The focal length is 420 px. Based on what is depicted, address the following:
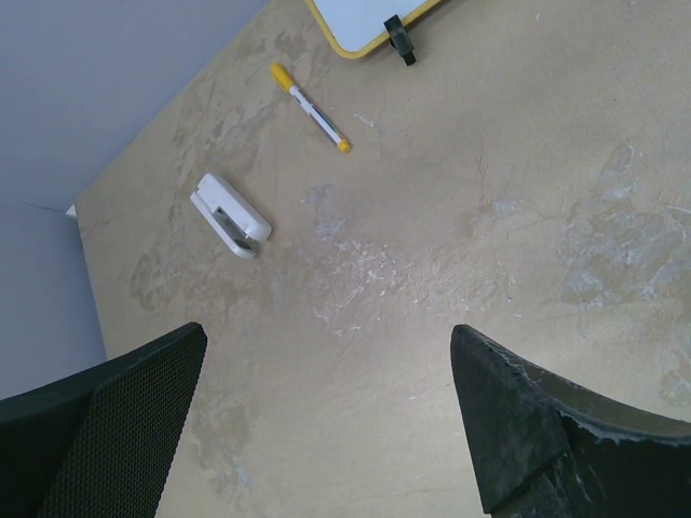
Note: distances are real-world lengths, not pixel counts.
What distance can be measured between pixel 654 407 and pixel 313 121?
362 millimetres

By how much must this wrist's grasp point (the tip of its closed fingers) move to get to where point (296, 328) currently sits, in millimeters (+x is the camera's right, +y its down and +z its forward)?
(-43, 37, 248)

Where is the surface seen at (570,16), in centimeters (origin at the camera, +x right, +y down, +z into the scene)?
(16.7, -18.7, 31.6)

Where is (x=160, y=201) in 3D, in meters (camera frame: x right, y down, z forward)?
(-0.236, -0.076, 0.518)

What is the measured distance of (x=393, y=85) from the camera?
1.252ft

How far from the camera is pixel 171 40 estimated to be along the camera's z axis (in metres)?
0.476

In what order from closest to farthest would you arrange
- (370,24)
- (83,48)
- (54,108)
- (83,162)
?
(370,24)
(83,48)
(54,108)
(83,162)

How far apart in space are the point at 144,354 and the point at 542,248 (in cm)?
27.8

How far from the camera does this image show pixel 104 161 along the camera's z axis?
0.582m

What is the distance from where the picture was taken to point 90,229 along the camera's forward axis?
58.3 cm

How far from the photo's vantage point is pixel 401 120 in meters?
0.373

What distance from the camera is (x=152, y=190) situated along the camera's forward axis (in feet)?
1.733

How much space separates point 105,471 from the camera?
0.086 meters

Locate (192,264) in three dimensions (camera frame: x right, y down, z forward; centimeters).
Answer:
(-17.9, 0.2, 47.5)

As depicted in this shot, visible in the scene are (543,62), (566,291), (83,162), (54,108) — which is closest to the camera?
(566,291)

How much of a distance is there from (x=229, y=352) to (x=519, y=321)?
0.283m

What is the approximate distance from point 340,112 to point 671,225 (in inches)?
11.18

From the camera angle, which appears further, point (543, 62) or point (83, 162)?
point (83, 162)

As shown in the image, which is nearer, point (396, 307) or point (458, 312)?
point (458, 312)

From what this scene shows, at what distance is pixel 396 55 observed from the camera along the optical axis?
0.384 metres

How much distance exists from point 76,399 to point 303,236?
33.2 centimetres

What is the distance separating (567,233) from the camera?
0.298 metres

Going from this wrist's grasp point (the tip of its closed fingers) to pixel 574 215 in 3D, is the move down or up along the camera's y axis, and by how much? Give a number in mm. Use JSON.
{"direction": "up", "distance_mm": 59}

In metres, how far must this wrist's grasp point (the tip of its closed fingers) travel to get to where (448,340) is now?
0.201

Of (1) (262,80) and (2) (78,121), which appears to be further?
(2) (78,121)

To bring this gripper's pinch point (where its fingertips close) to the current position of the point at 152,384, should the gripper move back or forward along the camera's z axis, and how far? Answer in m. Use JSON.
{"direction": "back", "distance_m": 0.042}

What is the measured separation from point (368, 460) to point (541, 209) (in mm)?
240
